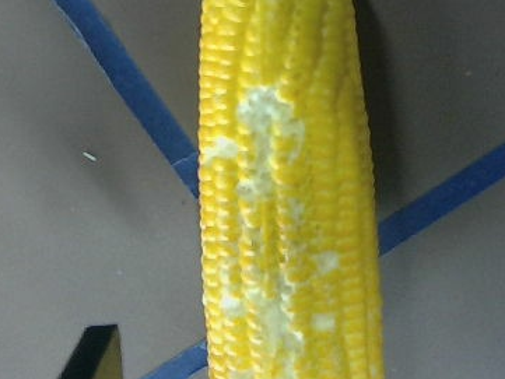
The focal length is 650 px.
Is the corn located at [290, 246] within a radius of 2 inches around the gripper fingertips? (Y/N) Y.
